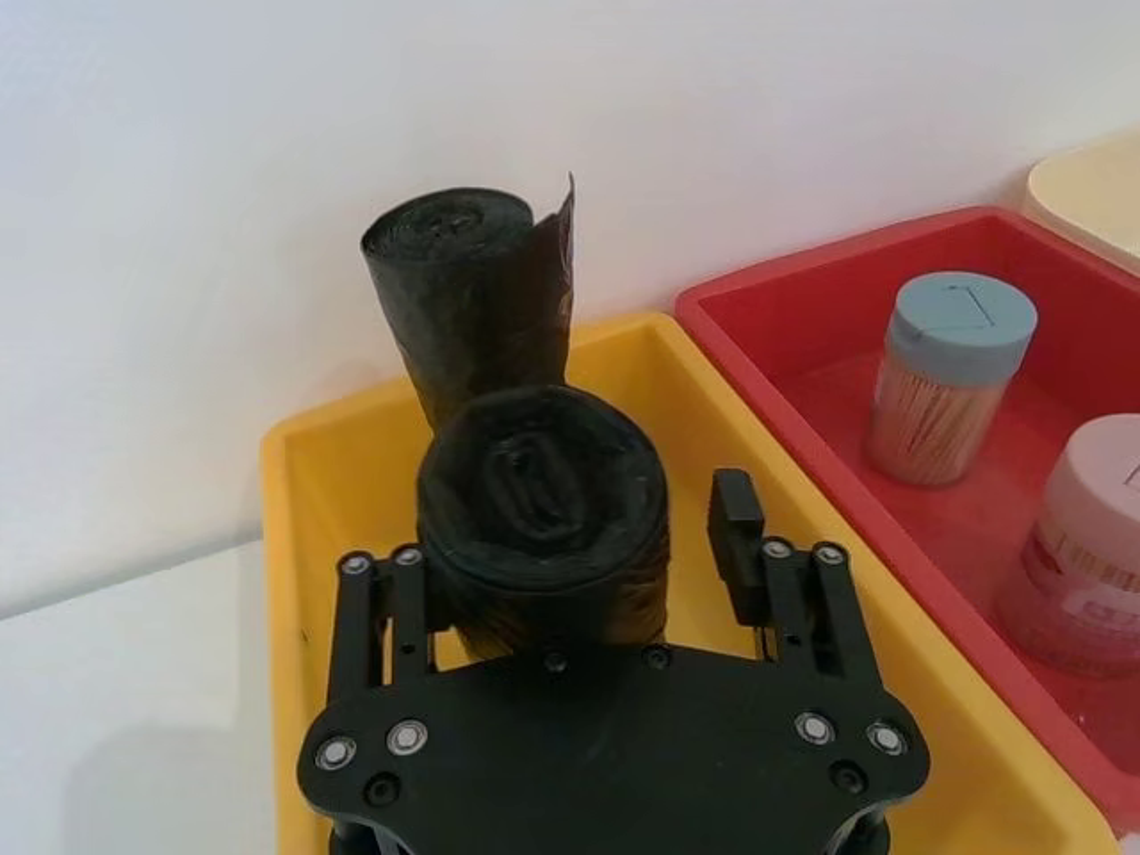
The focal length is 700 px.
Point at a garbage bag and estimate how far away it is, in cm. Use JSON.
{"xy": [472, 280], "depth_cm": 17.8}
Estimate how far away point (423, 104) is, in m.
0.253
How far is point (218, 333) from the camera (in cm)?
27.0
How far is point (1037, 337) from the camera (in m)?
0.340
